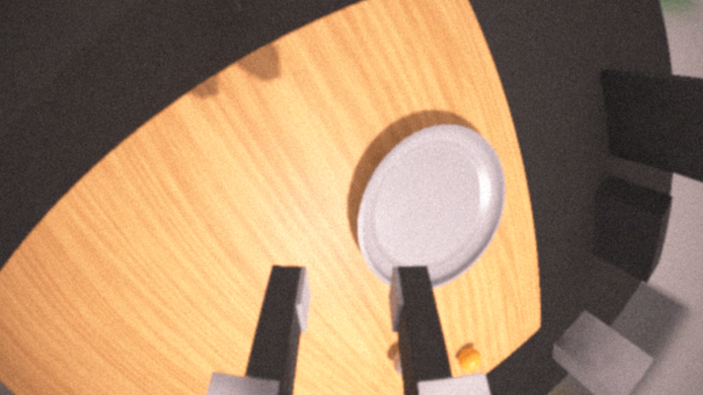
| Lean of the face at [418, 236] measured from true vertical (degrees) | 90° |
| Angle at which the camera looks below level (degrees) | 65° |
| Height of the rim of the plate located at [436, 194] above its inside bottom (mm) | 20mm |
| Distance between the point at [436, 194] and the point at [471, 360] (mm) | 327mm |
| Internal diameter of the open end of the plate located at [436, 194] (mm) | 196mm |
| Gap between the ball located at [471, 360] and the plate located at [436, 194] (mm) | 201mm |
